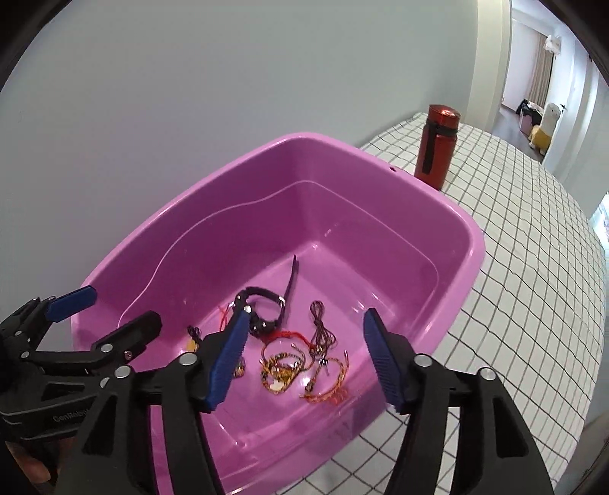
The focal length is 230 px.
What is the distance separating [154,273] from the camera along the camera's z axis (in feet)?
0.754

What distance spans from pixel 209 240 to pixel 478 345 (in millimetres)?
402

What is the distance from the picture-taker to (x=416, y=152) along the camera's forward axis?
1.709 feet

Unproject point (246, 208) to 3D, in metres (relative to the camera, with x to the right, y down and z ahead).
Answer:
(-0.071, -0.063, 0.273)

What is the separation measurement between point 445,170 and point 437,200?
312mm

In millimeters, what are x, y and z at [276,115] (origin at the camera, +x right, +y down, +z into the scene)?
(-50, -250, 347)

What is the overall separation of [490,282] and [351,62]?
0.516 metres

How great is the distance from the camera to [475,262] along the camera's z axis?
136 millimetres

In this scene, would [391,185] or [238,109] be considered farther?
[238,109]

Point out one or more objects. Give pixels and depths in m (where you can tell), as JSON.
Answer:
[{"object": "woven orange-red bracelet", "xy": [335, 385]}, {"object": "white grid-patterned cloth", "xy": [533, 286]}, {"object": "dark brown cord", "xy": [322, 329]}, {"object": "red flask", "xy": [438, 147], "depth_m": 0.350}]

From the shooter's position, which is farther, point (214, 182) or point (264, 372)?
point (264, 372)

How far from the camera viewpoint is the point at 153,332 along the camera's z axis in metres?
0.115

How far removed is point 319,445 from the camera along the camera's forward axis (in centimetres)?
9.1

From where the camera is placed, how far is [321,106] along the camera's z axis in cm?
39.9

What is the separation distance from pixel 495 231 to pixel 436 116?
0.854ft

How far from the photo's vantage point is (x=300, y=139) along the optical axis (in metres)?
0.251

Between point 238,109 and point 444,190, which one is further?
point 444,190

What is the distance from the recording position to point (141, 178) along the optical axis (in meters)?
0.249
